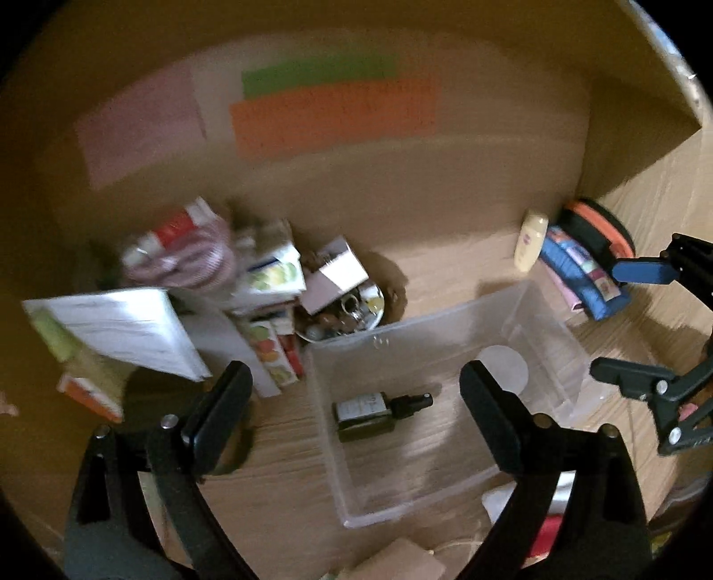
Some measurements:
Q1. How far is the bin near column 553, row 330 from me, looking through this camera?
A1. 233 mm

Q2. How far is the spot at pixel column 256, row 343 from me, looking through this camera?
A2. 219 mm

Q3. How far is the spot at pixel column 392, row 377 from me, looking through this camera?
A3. 275 mm

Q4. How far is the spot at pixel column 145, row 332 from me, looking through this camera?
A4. 111 mm

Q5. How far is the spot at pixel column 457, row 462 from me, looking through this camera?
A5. 203 mm

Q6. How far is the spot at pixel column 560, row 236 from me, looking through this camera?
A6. 329 mm

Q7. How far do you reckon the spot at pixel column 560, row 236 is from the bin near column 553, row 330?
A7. 188 mm

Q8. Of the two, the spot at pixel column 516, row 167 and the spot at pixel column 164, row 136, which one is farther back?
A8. The spot at pixel column 516, row 167

